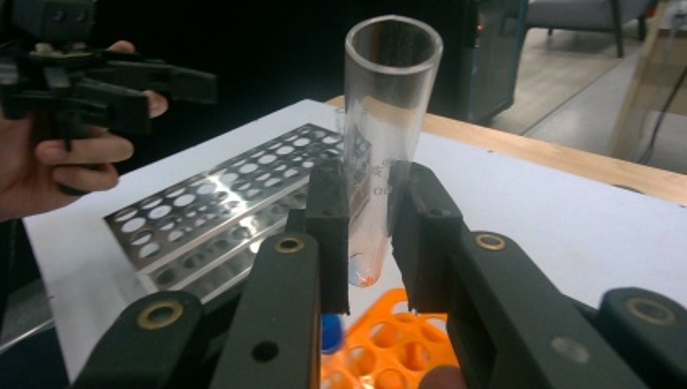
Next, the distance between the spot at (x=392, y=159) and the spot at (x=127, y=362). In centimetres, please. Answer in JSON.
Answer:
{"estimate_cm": 5.8}
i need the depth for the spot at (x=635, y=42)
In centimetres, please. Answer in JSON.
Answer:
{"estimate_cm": 304.4}
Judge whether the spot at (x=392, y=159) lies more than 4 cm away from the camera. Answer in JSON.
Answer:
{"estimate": true}
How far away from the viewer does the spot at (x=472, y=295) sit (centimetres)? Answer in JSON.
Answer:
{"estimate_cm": 6.6}
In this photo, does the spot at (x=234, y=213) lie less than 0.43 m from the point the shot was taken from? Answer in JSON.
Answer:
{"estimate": true}
